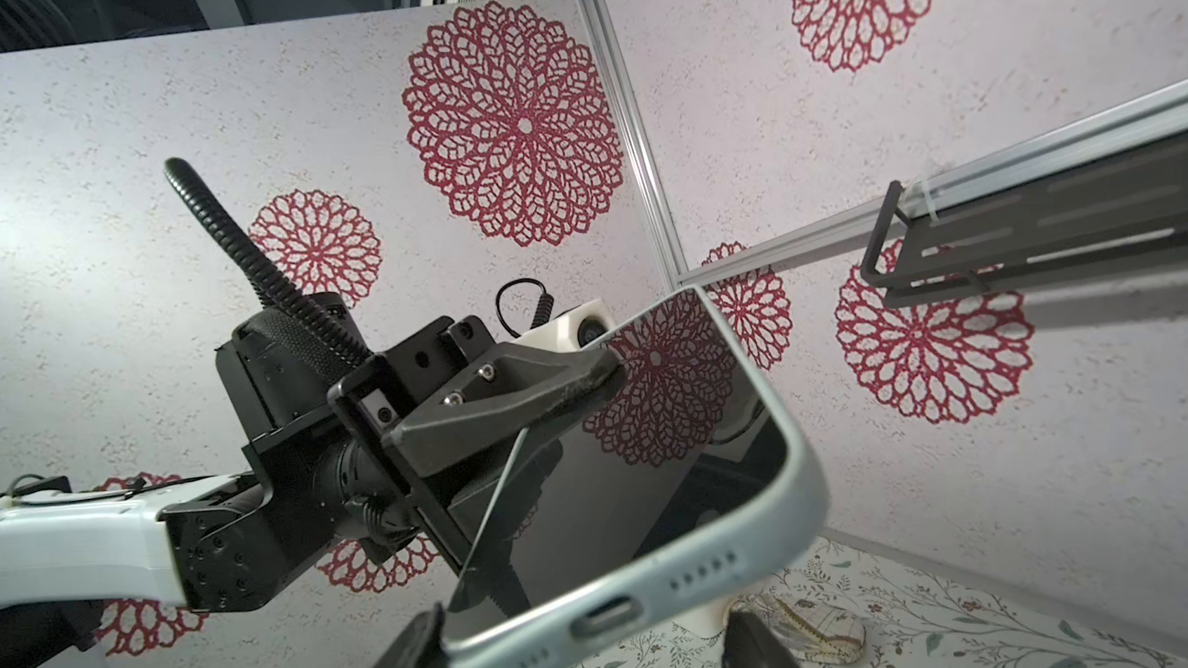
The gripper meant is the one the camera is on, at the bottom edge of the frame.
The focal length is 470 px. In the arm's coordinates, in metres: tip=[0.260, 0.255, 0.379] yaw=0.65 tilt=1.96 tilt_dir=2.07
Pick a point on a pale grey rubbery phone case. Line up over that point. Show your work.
Pale grey rubbery phone case: at (749, 544)
Spot straight below the gripper: (584, 639)
Error right in the picture ≈ 0.032 m
Error up in the picture ≈ -0.028 m, after correcting for the viewing angle (in raw pixels, the point is above the landing spot)
Picture right, in the arm's axes = (cos(yaw), sin(yaw)) = (cos(0.65), sin(0.65)) = (0.796, 0.605)
Picture up, in the arm's axes = (-sin(yaw), cos(yaw)) = (-0.605, 0.796)
Move = error right · picture right + error up · picture up = 0.032 · (0.796, 0.605) + (-0.028) · (-0.605, 0.796) = (0.042, -0.003) m
New position = tip + move = (0.260, 0.255) + (0.042, -0.003) = (0.302, 0.252) m
Distance to move = √(0.042² + (-0.003)²) = 0.042 m
Lined up already (within 0.02 m)? 0.042 ≥ 0.02, so no
